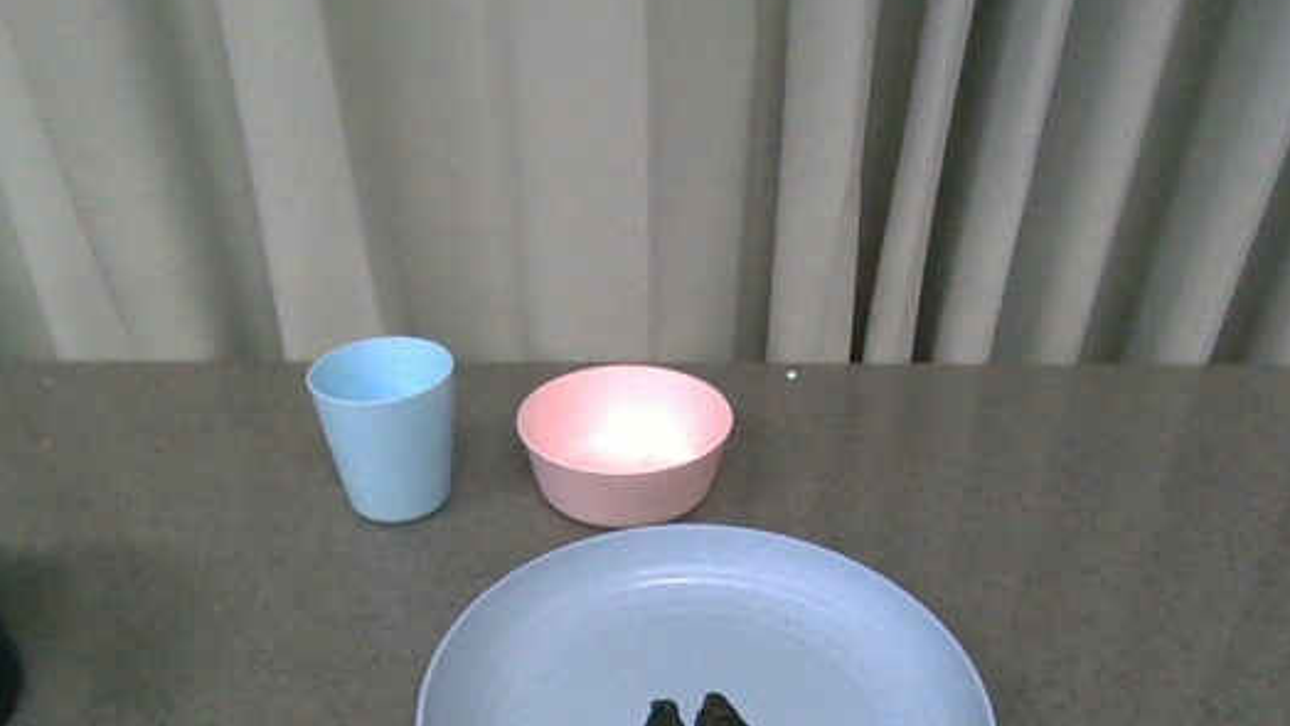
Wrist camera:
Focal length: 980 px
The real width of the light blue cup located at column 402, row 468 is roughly 66 mm.
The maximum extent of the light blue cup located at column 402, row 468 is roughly 102 mm.
